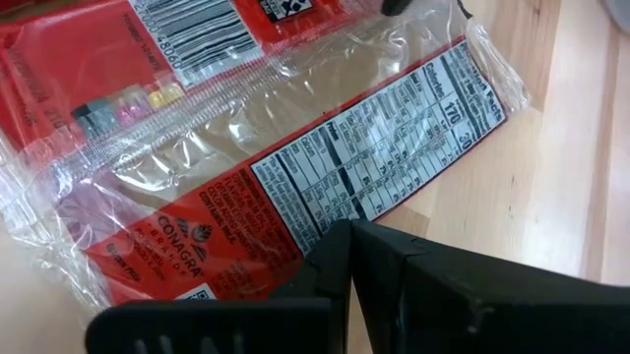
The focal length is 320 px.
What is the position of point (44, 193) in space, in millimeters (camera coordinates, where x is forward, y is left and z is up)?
(92, 79, -4)

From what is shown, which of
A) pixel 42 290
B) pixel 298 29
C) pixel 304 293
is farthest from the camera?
pixel 298 29

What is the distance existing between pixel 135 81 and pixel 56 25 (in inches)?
1.12

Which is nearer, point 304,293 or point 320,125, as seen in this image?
point 304,293

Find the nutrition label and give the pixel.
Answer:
(325, 201)

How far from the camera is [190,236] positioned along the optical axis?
0.10m

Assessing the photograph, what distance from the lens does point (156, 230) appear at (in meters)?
0.10

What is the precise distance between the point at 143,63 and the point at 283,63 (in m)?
0.05

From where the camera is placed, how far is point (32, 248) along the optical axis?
90 mm

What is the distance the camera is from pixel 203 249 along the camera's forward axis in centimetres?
10.1

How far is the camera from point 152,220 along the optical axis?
0.10m

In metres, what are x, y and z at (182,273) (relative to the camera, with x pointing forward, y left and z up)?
(0.099, 0.042, -0.029)

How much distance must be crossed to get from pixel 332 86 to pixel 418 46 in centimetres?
4.4

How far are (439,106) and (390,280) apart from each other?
0.09m

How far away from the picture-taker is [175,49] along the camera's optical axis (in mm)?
107

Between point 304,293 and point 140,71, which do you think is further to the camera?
point 140,71

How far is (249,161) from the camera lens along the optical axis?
0.11 metres

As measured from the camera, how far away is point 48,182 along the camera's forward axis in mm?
92
